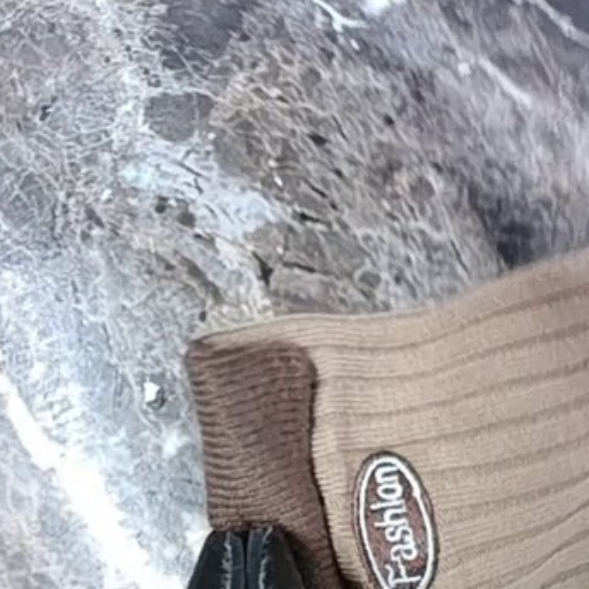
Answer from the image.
> Q: in the gripper's frame, how should the end effector translate to align with the oval badge?
(A) right 3 centimeters / up 0 centimeters
(B) left 3 centimeters / up 0 centimeters
(A) right 3 centimeters / up 0 centimeters
> Work out how the tool tip must move in its own frame to touch the tan sock.
(A) left 5 centimeters / up 1 centimeter / forward 1 centimeter
(B) right 5 centimeters / up 1 centimeter / forward 1 centimeter
(B) right 5 centimeters / up 1 centimeter / forward 1 centimeter
